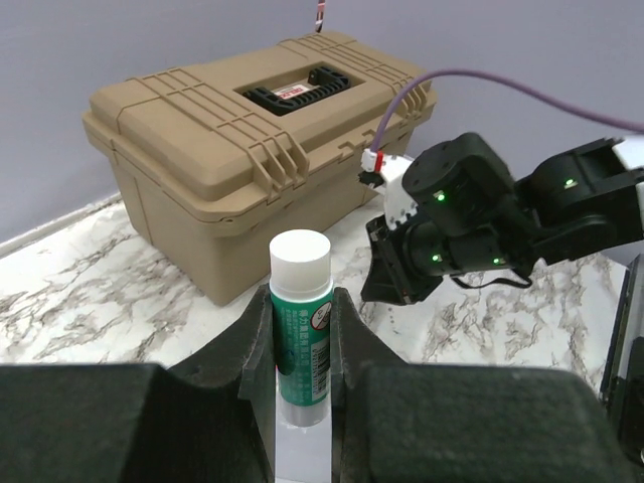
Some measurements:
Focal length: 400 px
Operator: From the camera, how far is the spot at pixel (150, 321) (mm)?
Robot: I'd estimate 479 millimetres.
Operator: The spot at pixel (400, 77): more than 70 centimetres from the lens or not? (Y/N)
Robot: N
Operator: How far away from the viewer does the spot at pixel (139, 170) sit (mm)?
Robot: The depth is 405 millimetres.
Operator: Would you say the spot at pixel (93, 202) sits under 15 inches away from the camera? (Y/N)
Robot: N
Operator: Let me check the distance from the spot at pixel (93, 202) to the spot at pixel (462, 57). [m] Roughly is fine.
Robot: Close to 0.67 metres.
